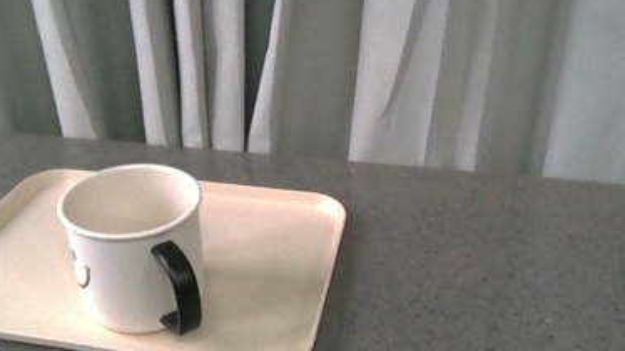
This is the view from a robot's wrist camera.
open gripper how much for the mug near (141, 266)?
8.3 cm

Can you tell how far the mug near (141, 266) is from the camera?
41.4 cm

